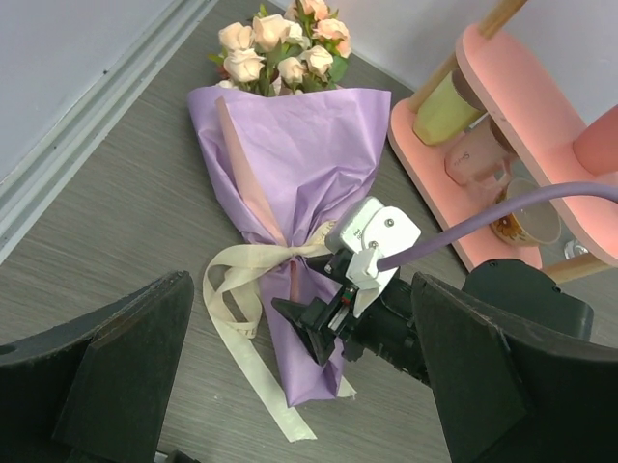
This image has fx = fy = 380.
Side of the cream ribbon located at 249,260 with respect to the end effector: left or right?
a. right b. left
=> b
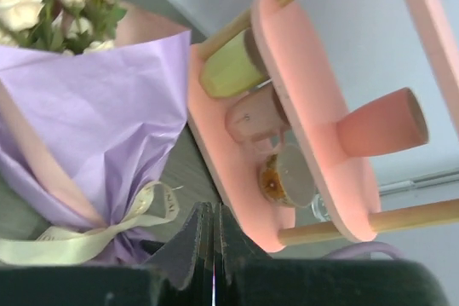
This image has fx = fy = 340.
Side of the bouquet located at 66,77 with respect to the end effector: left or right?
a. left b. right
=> a
